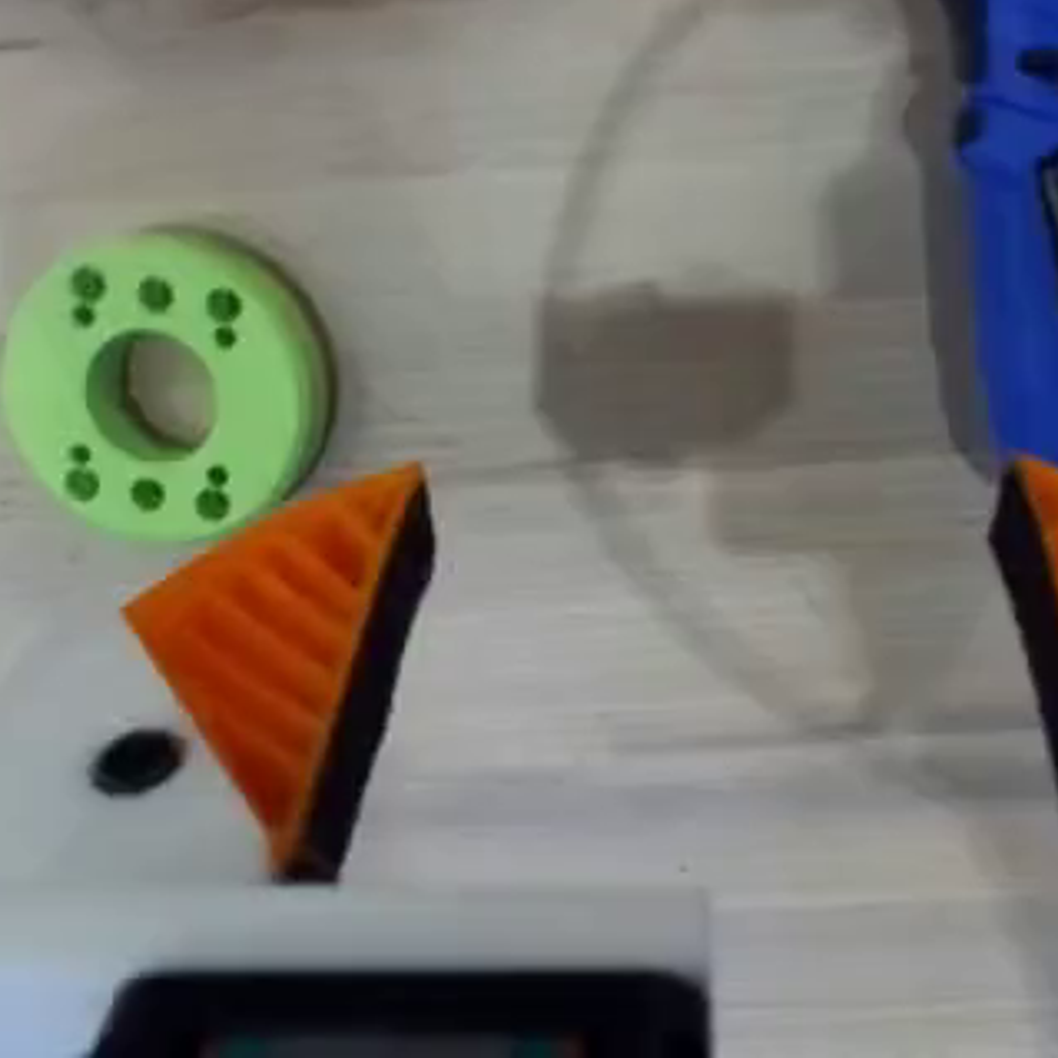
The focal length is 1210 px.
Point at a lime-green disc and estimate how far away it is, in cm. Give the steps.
Pixel: (174, 283)
Endpoints: (7, 427), (323, 348)
Apparent size = sqrt((323 - 7)^2 + (427 - 348)^2) = 326 px
Physical size ≈ 9.3 cm
Distance = focal length * physical size / apparent size = 1210 * 9.3 / 326 = 34.5 cm
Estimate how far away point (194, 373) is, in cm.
35.6
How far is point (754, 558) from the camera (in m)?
0.36
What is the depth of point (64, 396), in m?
0.34
